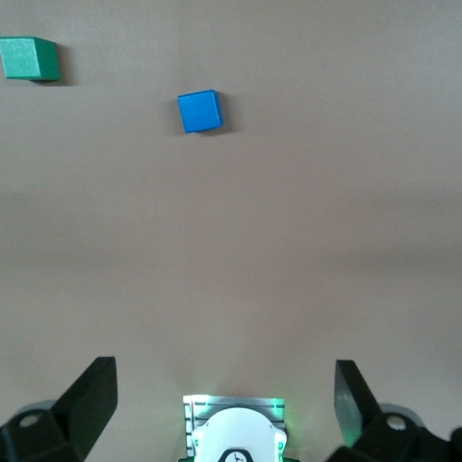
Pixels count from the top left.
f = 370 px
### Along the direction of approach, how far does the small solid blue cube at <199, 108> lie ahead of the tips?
359 millimeters

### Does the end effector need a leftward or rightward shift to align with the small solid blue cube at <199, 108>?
left

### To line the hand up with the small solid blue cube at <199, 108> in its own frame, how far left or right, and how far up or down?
left 59 millimeters, up 186 millimeters

